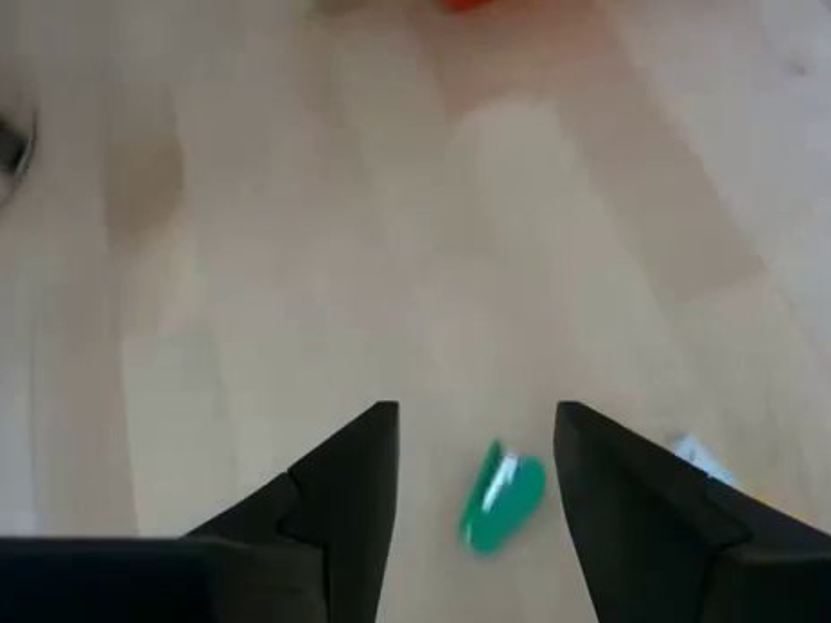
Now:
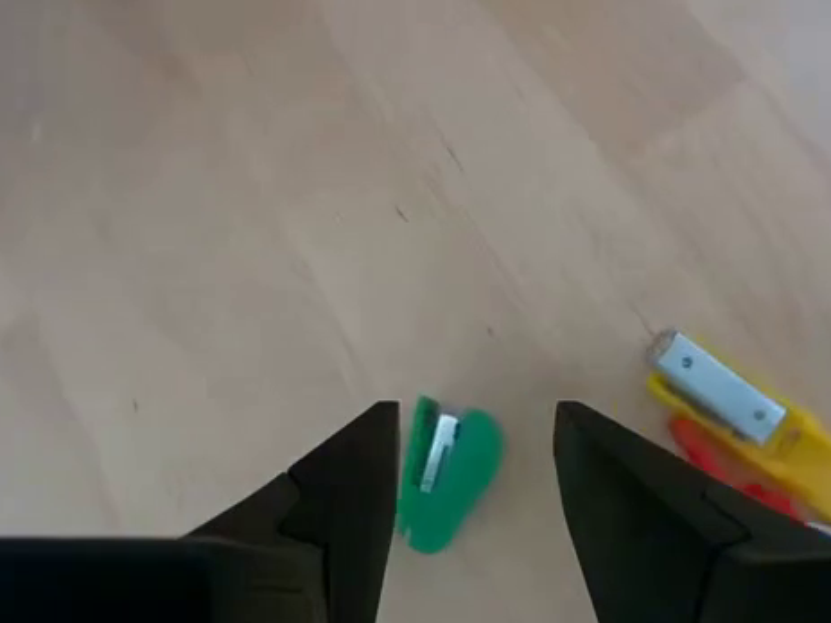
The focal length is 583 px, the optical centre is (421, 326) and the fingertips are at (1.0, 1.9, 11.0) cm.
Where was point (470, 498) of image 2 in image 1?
[518, 520]
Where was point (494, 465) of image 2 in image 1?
[538, 500]
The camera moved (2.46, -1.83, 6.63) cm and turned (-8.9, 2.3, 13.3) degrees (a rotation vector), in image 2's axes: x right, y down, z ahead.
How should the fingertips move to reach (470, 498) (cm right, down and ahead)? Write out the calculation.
Match in image 1: (518, 520)
Lens distortion: small
With the camera's turn undone = (518, 520) rotated by (8.9, -2.3, -13.3) degrees = (521, 400)
Shift in y = 400 - 498 = -98 px
Pixels from centre = 400 - 326 = 74 px
Depth = (focal length × move down - pixels from centre × move ahead) / shift = (583 × (-1.83) - 74 × 6.63) / (-98) = (-1066.89 - 490.62) / (-98) = -1557.51 / (-98) = 15.9 cm
Right of the camera = (x - centre x) × depth / focal length = (470 - 421) × 15.9 / 583 = 1.3 cm
Down from the camera = (y - centre y) × depth / focal length = (498 - 326) × 15.9 / 583 = 4.7 cm
From the fingertips = (right, down, depth) - fingertips = (1.3, 4.7, 15.9) - (1.0, 1.9, 11.0) = (0.3, 2.8, 4.9) cm
Between the fingers? no
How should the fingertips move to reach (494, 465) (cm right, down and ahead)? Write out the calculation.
Match in image 1: (538, 500)
Lens distortion: small
With the camera's turn undone = (538, 500) rotated by (8.9, -2.3, -13.3) degrees = (536, 377)
Shift in y = 377 - 465 = -88 px
Pixels from centre = 377 - 326 = 51 px
Depth = (focal length × move down - pixels from centre × move ahead) / shift = (583 × (-1.83) - 51 × 6.63) / (-88) = (-1066.89 - 338.13) / (-88) = -1405.02 / (-88) = 16.0 cm
Right of the camera = (x - centre x) × depth / focal length = (494 - 421) × 16.0 / 583 = 2.0 cm
Down from the camera = (y - centre y) × depth / focal length = (465 - 326) × 16.0 / 583 = 3.8 cm
From the fingertips = (right, down, depth) - fingertips = (2.0, 3.8, 16.0) - (1.0, 1.9, 11.0) = (1.0, 1.9, 5.0) cm
Between the fingers? no
